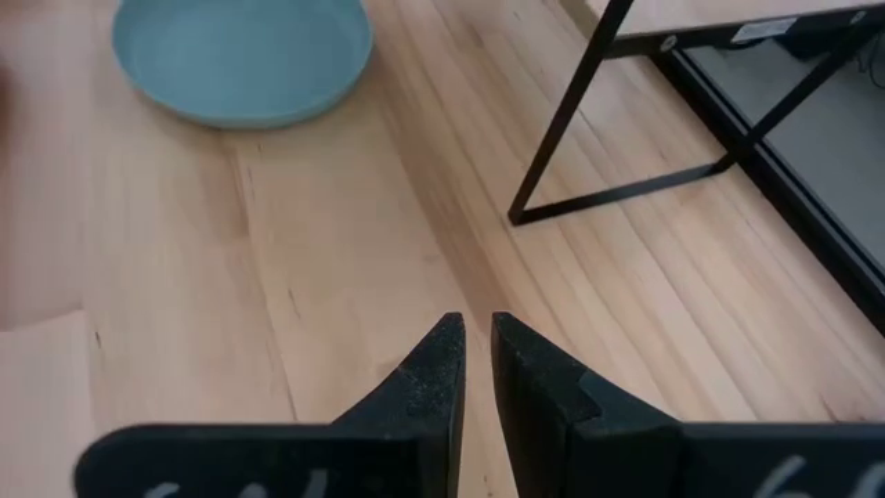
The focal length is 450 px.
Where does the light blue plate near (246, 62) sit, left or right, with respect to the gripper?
Left.

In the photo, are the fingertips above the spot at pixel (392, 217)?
No.

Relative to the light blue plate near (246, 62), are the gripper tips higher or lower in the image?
Lower.

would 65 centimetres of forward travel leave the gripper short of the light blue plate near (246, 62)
No.

